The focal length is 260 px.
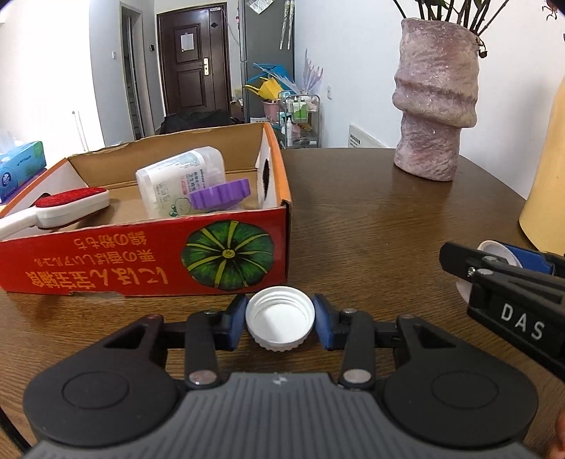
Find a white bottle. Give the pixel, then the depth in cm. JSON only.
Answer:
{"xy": [176, 183], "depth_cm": 22.9}

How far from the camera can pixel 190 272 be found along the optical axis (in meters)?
0.17

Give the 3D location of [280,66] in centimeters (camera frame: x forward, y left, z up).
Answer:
(207.5, 0.6, 154.9)

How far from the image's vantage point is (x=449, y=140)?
310mm

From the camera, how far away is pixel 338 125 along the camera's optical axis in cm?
144.5

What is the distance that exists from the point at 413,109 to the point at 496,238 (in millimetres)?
204

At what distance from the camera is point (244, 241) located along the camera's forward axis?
0.516ft

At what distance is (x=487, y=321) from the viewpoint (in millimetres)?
79

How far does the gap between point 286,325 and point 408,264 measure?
130 millimetres

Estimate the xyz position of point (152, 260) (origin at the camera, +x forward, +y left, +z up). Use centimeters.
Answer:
(15.8, 8.5, -1.6)

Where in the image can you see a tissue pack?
(21, 166)

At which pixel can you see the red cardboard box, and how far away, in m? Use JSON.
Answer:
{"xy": [141, 263], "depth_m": 0.159}

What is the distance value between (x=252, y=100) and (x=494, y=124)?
8.380 feet

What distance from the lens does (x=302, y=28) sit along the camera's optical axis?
1.82 m

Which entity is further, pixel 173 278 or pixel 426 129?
pixel 426 129

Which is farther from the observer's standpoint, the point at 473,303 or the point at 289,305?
the point at 289,305

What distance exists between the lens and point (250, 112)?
2.63 m

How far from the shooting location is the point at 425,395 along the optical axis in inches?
1.87

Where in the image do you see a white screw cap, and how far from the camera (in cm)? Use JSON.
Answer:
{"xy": [279, 330], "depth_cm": 13.6}

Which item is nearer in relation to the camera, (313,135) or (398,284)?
(398,284)

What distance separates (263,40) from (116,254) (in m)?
2.86
